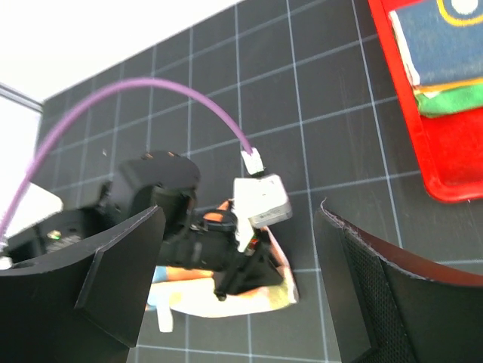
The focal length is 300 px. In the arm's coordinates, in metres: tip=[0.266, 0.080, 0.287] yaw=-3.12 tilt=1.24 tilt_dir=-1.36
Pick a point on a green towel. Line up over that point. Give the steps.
Green towel: pixel (458, 100)
Going straight down, the gripper lands at: (343, 255)
Gap right in the picture ~ 0.152 m
Gap up in the picture ~ 0.167 m
Picture right, in the arm's axes = (cos(yaw), sin(yaw)) = (cos(-3.12), sin(-3.12)) = (-1.000, -0.022)
Picture up, in the arm's axes = (-sin(yaw), cos(yaw)) = (0.022, -1.000)
Move = gap right * picture right + gap up * picture up = 0.152 * (-1.000, -0.022) + 0.167 * (0.022, -1.000) = (-0.148, -0.170) m
Goal = tip + move = (0.266, 0.080) + (-0.148, -0.170) = (0.118, -0.090) m
Length of the move = sqrt((-0.148)**2 + (-0.170)**2) = 0.225 m
Lined up before moving (within 0.02 m)? 0.225 >= 0.02, so no
